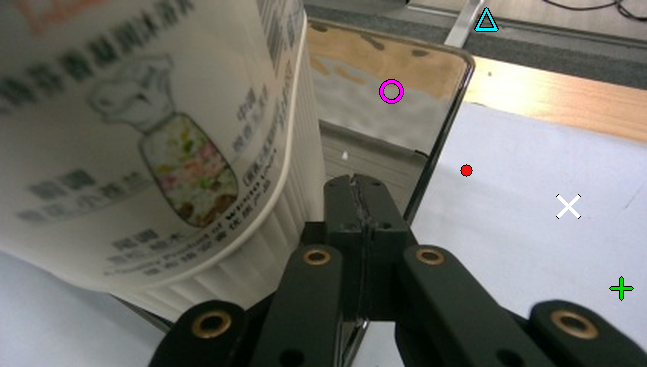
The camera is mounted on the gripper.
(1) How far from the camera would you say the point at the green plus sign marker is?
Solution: about 161 millimetres
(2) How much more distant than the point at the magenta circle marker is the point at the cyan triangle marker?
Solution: about 1168 millimetres
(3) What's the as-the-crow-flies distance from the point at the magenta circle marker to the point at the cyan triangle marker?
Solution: about 1471 millimetres
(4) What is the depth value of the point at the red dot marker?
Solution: about 205 millimetres
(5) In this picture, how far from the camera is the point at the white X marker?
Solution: about 187 millimetres
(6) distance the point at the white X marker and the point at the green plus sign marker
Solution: about 46 millimetres
